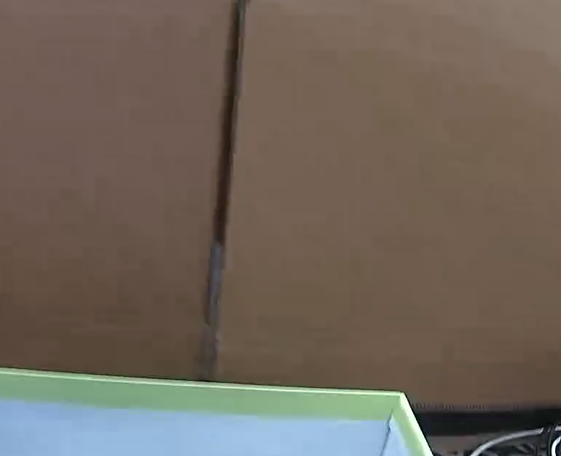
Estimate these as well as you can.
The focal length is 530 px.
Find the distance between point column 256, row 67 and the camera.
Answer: ~36.0 cm.
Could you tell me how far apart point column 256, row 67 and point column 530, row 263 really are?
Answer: ~33.1 cm.
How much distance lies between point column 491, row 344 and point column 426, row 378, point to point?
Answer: ~8.3 cm.
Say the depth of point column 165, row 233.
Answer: ~36.7 cm.
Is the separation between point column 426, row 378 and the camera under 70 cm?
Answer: Yes.
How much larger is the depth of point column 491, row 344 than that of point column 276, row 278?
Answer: ~10.1 cm.
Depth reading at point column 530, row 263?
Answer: ~49.5 cm.
